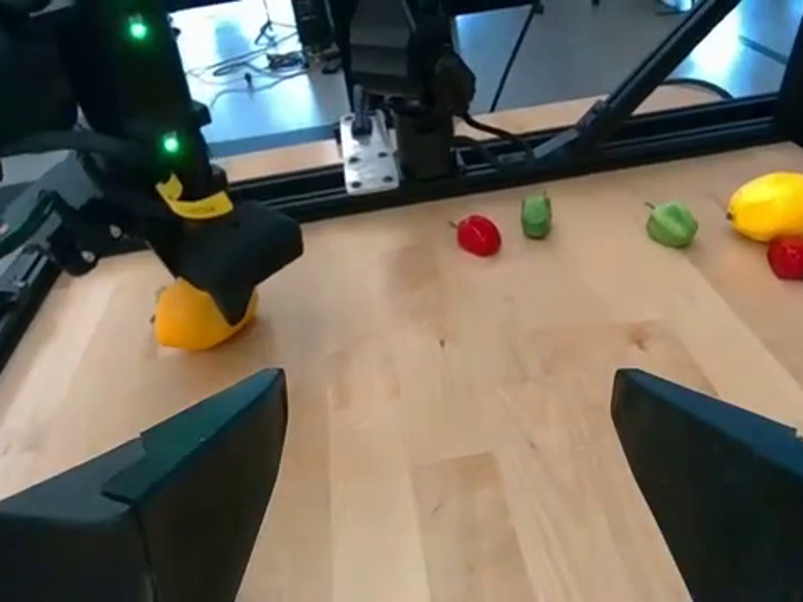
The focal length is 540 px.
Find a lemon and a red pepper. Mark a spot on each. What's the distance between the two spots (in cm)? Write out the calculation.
Lemon: pixel (777, 208), depth ~ 39.0 cm
Red pepper: pixel (792, 249), depth ~ 37.7 cm
Gap across the image ~ 3.2 cm
Depth gap = 39.0 - 37.7 = 1.3 cm
Total distance = sqrt(gap across the image**2 + depth gap**2) = sqrt(3.2**2 + 1.3**2) = 3.5 cm
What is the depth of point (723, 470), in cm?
7.6
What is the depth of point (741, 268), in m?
0.399
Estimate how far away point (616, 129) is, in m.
0.501
